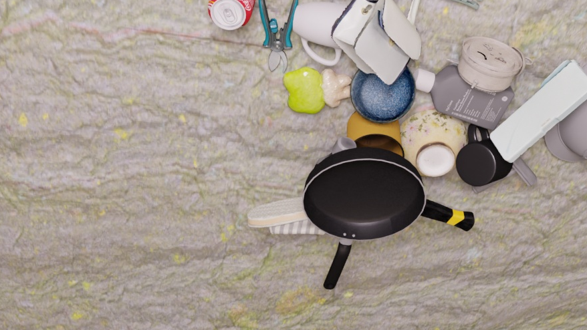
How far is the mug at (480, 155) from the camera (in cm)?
112.2
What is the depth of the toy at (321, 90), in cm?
106.1
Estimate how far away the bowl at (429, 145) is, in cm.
113.3
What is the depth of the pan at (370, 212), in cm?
106.7
